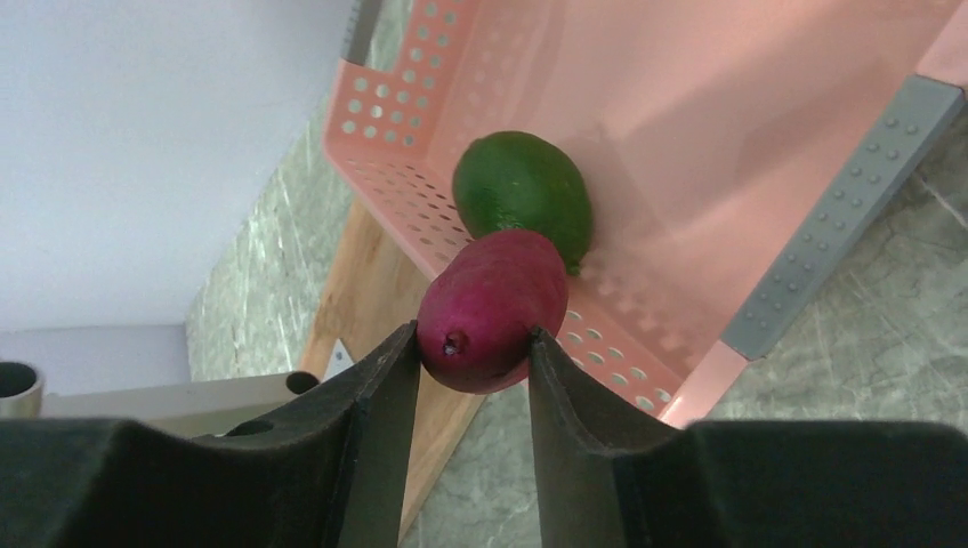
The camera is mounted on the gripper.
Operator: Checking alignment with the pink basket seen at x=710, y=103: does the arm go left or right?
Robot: Right.
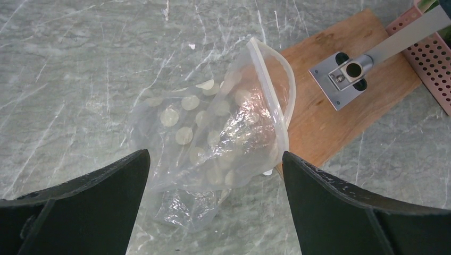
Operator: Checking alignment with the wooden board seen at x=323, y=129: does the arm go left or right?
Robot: Right.
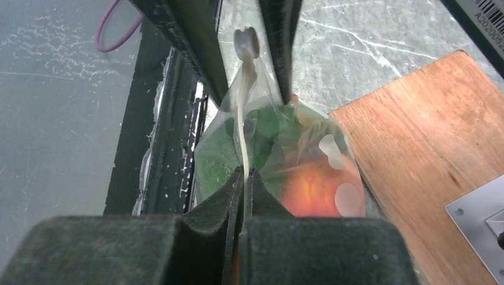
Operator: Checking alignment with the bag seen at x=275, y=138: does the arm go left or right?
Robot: Right.
